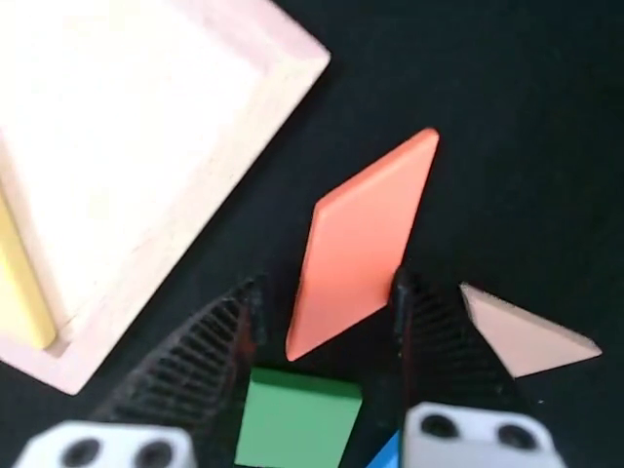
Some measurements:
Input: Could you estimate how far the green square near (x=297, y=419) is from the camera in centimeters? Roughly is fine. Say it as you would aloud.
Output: fourteen centimetres
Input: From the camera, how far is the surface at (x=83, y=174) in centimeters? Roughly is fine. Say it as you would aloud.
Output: eleven centimetres
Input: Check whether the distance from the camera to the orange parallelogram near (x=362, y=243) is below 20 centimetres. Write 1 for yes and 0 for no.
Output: 1
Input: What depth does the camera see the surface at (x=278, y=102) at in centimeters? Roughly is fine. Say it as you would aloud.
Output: eleven centimetres
